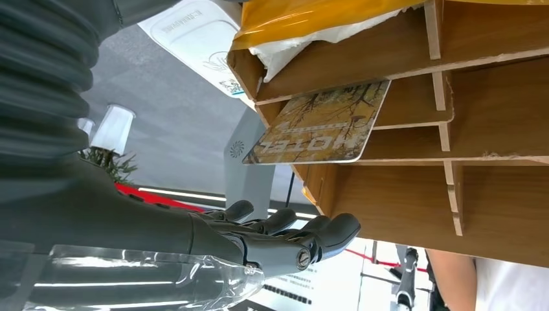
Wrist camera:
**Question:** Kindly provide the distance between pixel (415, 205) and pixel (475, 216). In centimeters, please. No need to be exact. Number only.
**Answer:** 4

